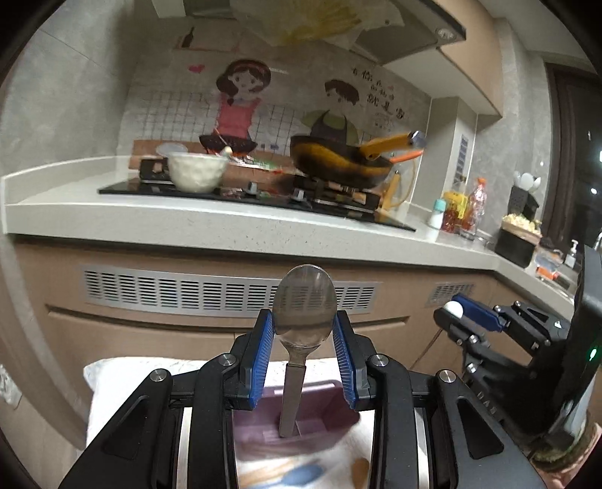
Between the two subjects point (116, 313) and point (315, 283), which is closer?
point (315, 283)

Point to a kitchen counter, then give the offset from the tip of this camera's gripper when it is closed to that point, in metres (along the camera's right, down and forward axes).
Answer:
[226, 226], offset (-0.101, -0.072, 0.169)

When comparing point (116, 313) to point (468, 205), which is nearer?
point (116, 313)

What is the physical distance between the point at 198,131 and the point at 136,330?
27.79 inches

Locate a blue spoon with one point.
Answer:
(301,474)

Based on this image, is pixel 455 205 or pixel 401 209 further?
pixel 401 209

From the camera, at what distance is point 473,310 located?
16.1 centimetres

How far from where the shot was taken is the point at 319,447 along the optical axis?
10.97 inches

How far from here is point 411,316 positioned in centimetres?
56.7

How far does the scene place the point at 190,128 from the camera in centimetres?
69.6

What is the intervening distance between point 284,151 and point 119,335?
81.4 cm

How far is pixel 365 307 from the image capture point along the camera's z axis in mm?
484

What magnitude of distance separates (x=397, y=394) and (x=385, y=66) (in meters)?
1.217

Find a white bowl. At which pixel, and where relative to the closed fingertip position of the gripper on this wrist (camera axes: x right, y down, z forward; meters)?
(196, 173), offset (-0.175, -0.169, 0.211)

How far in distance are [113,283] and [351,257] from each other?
16.24 inches

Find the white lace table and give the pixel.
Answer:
(124, 376)

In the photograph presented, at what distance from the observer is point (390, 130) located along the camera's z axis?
92.9cm

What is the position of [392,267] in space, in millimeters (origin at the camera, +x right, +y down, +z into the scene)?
(192, 28, 463)

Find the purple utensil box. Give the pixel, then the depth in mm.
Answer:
(320,410), 339 mm

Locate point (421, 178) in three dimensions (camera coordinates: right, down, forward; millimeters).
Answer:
(621, -392, 1042)

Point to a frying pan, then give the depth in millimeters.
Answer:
(339, 162), 519 millimeters

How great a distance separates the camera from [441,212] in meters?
0.789

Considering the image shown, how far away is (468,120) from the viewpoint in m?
0.813
